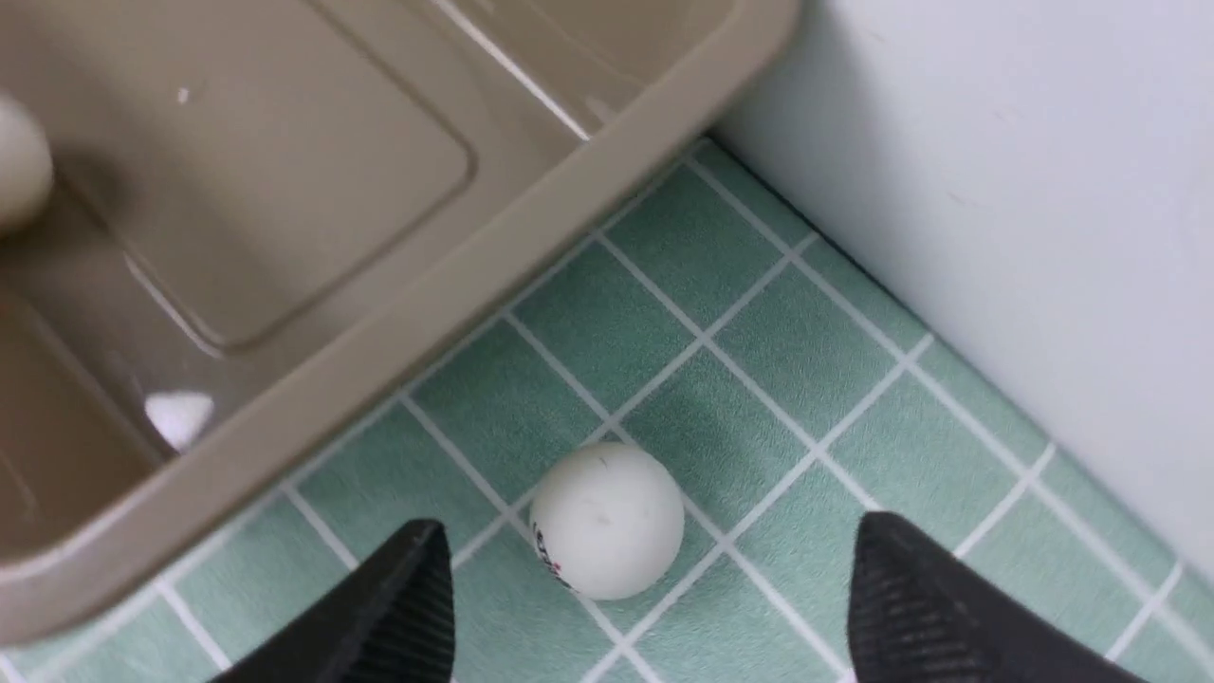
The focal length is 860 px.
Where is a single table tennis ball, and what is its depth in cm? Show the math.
Pixel: (607, 519)
Opposite edges: (557, 462), (661, 578)
Span in pixels = √((661 - 557)² + (578 - 462)²) = 156 px
True span ≈ 3.9 cm
Distance from the camera = focal length · true span / span in pixels = 860 · 3.9 / 156 = 21.5 cm
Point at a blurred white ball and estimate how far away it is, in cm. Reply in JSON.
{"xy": [18, 160], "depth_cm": 24.4}
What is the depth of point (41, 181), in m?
0.254
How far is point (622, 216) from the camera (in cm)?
27.1
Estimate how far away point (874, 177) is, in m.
0.253
